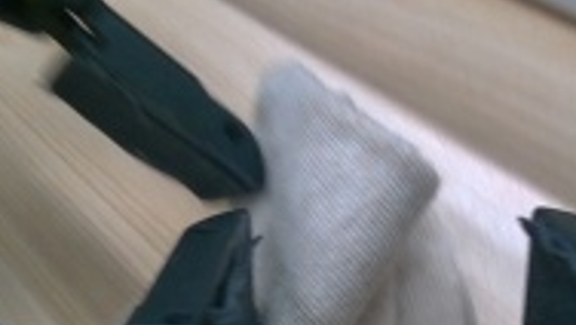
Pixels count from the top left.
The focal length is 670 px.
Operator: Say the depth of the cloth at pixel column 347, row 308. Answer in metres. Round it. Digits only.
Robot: 0.08
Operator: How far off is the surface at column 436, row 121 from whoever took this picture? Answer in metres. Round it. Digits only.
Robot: 0.16
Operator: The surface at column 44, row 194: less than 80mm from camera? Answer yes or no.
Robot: no
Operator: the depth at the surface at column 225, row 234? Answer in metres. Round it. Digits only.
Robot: 0.09
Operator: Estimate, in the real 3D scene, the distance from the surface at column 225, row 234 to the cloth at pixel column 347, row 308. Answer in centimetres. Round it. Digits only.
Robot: 2
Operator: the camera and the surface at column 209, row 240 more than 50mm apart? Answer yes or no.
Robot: yes
